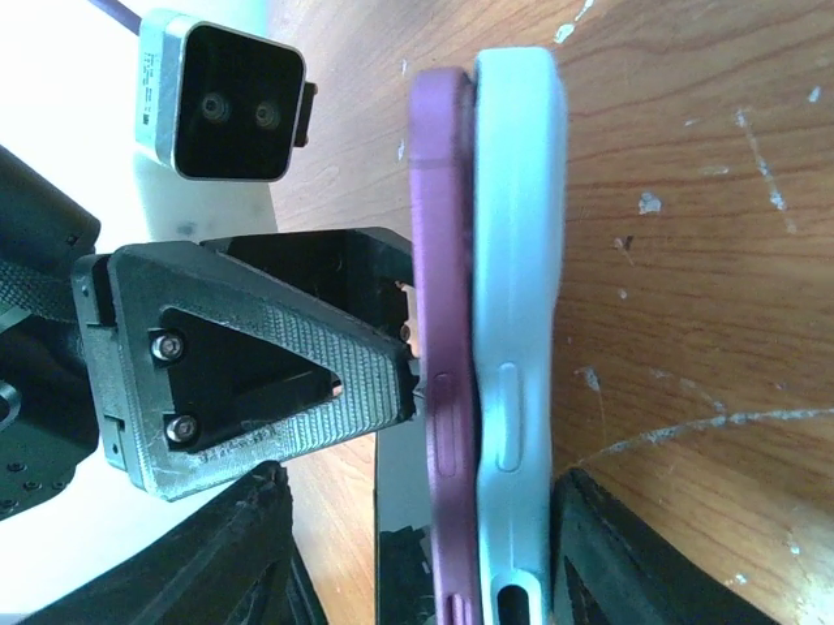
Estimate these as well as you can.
Q: The phone case @ (441, 104) — how much sideways and how much up or down to line up, in cm? Answer in a sentence.
A: Lining the jaws up with the phone case @ (441, 104) requires a translation of 0.2 centimeters to the right and 6.5 centimeters up.
Q: How far would the fingers have to move in a straight line to touch the pale blue case @ (523, 107), in cm? Answer in a sentence.
A: Distance from the claw tips to the pale blue case @ (523, 107) is estimated at 6.7 centimeters.
Q: Ignoring left-right and up-down, how far ahead of the fingers along the tool axis is the phone case @ (441, 104), in cm? Answer in a sentence.
A: Looking down the gripper's axis, the fingertips are behind the phone case @ (441, 104) by 0.9 centimeters.
